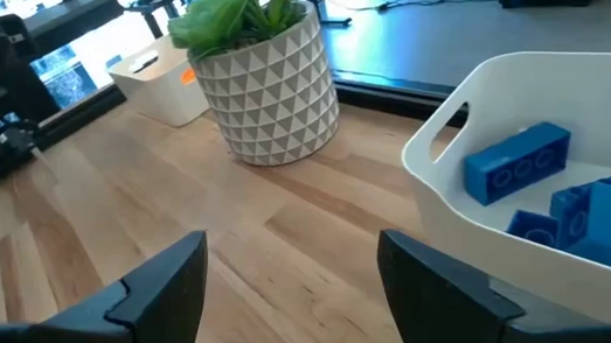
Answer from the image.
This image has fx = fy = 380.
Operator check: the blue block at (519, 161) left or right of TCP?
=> Right.
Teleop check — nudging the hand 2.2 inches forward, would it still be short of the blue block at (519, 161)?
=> Yes.
